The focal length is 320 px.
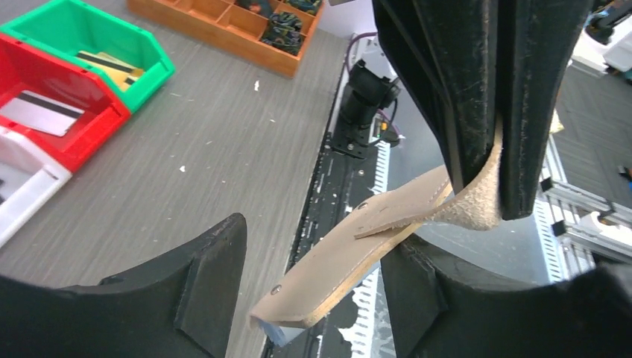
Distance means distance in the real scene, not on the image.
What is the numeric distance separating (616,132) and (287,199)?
3.980m

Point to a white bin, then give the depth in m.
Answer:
(23, 187), 0.357 m

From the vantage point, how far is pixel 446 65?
0.240ft

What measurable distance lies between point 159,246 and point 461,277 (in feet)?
1.363

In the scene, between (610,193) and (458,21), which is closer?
(458,21)

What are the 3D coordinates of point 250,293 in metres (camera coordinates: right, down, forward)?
(-0.085, 0.145, 0.416)

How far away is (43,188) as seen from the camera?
372 millimetres

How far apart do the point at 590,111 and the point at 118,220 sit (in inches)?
162.74

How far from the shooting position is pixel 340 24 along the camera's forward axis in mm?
825

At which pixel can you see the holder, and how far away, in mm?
[350,261], 107 mm

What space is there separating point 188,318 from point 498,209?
0.089 m

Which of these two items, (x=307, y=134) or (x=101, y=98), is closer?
(x=101, y=98)

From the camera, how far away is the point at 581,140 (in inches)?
109.95

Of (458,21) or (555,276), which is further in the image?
(555,276)

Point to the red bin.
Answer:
(89, 112)

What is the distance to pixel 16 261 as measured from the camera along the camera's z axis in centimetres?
35.7

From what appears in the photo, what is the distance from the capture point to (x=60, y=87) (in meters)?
0.456

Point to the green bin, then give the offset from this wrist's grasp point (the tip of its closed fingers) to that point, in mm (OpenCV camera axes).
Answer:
[149,63], offset (-277, -216, 387)

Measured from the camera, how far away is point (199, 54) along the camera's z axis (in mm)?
621

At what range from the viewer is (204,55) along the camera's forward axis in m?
0.623

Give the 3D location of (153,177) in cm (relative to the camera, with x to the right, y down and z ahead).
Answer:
(-23.2, -0.6, 45.9)
